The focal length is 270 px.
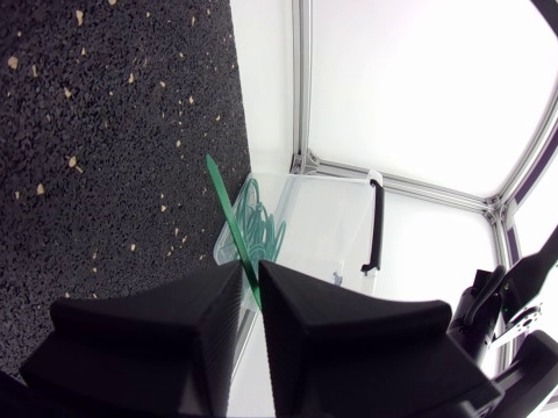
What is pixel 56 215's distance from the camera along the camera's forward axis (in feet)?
0.296

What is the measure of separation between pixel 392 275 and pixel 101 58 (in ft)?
2.375

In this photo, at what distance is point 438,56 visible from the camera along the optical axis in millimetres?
471

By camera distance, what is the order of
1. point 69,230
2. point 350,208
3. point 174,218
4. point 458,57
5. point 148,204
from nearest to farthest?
point 69,230, point 148,204, point 174,218, point 350,208, point 458,57

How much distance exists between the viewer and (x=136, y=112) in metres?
0.130

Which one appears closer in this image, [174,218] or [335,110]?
[174,218]

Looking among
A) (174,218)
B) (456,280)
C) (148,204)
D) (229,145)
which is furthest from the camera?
(456,280)

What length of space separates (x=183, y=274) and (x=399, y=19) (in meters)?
0.643

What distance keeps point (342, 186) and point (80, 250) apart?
0.286 meters

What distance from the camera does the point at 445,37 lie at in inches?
16.78

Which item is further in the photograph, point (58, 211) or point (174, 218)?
point (174, 218)

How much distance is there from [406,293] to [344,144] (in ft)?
1.516

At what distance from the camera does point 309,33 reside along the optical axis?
0.498m

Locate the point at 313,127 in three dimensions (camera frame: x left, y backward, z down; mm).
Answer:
(-104, -749, -240)

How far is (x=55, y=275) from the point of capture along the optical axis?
92 millimetres

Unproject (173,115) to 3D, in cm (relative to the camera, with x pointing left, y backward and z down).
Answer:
(7.3, -16.8, -6.6)

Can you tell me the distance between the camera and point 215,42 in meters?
0.191

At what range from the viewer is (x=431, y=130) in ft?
2.088

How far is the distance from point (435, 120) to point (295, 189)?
0.541 meters

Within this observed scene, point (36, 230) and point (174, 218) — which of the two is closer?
point (36, 230)

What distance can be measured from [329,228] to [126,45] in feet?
0.881

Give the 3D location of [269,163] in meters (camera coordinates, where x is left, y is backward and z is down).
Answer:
(0.019, -0.530, -0.093)

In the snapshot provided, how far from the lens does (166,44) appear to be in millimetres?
135
